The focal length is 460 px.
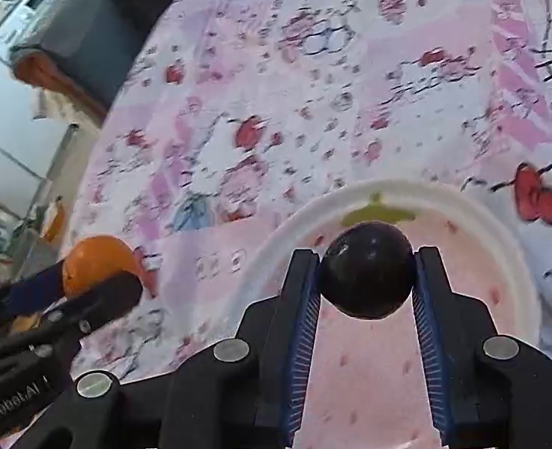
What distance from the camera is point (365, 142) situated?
31.3 centimetres

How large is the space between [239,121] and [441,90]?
7.88 inches

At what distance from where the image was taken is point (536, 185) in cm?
21.5

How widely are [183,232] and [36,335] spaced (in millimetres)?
224

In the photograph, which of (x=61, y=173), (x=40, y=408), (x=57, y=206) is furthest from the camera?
(x=61, y=173)

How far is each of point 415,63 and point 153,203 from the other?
0.860 ft

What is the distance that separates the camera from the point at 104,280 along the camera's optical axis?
20.4 cm

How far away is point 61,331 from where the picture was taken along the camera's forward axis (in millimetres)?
172

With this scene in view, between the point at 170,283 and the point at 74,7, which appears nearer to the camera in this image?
the point at 170,283

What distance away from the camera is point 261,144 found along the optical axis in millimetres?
383

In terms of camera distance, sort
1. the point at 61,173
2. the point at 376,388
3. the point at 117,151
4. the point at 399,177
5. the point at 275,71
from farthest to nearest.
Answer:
1. the point at 61,173
2. the point at 117,151
3. the point at 275,71
4. the point at 399,177
5. the point at 376,388

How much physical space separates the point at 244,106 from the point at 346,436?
30.8cm

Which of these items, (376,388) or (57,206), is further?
(57,206)

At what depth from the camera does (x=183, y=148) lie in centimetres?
44.6

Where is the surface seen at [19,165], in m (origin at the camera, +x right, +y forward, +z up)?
(-1.479, 2.339, 0.265)

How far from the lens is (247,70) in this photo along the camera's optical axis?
45.8 centimetres

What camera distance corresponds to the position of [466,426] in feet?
0.210

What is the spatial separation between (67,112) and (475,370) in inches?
37.55

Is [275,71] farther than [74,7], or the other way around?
[74,7]

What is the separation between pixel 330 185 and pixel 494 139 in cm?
11.9

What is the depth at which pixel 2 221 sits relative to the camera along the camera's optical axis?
2205mm

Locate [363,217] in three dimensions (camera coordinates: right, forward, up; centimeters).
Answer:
(5.5, 28.9, 0.4)

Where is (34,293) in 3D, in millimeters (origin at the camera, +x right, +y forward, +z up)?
(-128, 219, -40)
